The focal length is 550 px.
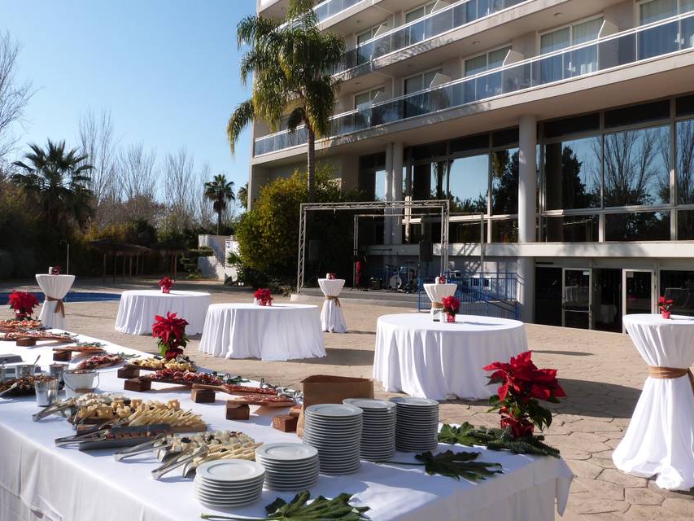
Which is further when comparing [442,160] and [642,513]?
[442,160]

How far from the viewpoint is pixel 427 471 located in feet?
7.00

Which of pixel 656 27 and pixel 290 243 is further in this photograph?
pixel 290 243

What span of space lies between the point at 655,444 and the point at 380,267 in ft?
67.2

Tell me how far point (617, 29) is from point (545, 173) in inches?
196

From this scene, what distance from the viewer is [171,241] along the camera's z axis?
1548 inches

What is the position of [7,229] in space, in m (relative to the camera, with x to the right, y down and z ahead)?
(-19.12, -1.77, 30.76)

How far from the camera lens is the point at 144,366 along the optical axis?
3765 mm

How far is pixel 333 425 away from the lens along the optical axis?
208 cm

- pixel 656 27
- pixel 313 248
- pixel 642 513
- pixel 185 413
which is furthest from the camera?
pixel 313 248

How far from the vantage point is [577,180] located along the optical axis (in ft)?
61.1

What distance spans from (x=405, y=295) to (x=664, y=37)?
11.0 m

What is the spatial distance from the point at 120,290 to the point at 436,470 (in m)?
27.6

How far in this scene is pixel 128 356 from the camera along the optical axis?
423 centimetres

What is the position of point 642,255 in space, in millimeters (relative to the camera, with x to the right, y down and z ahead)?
(8356, -150, 15471)

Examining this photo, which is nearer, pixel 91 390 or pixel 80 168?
pixel 91 390

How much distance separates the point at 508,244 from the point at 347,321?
6969 millimetres

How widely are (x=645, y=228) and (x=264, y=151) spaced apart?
62.7 ft

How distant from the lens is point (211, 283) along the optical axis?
35.3 meters

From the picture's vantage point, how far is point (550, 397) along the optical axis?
263cm

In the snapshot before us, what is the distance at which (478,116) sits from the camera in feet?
63.0

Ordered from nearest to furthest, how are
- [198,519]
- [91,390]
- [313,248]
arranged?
[198,519] → [91,390] → [313,248]

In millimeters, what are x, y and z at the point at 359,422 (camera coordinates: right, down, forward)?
(47, 623, 2108)
